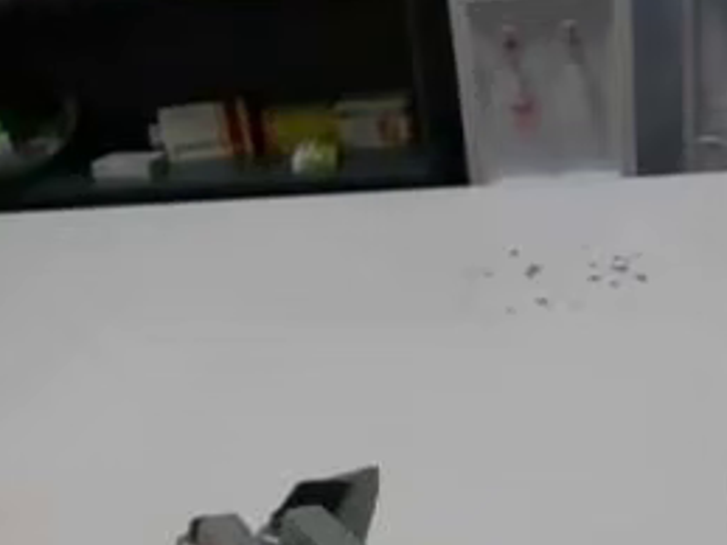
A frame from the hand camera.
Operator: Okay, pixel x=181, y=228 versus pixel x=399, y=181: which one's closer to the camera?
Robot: Pixel x=181, y=228
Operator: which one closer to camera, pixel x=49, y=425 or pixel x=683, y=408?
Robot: Pixel x=683, y=408
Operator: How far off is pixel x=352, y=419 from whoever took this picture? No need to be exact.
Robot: 0.48 metres
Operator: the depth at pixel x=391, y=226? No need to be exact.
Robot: 0.69 metres
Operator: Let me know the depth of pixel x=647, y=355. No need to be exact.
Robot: 0.48 metres
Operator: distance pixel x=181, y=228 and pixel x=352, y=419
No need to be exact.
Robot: 0.32 metres
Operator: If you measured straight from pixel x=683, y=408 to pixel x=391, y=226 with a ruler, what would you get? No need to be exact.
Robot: 0.31 metres
